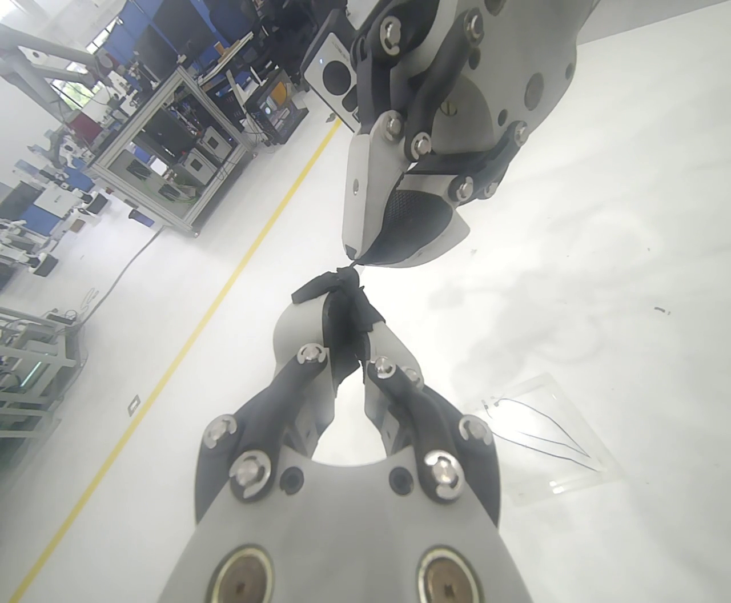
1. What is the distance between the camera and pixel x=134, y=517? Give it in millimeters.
About 1429 mm
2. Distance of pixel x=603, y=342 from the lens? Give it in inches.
About 11.1 in
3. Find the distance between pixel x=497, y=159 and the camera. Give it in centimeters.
About 10.8 cm
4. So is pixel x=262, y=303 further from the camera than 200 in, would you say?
Nope
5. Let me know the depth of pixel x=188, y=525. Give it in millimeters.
About 1226 mm
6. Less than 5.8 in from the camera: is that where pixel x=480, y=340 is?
Nope
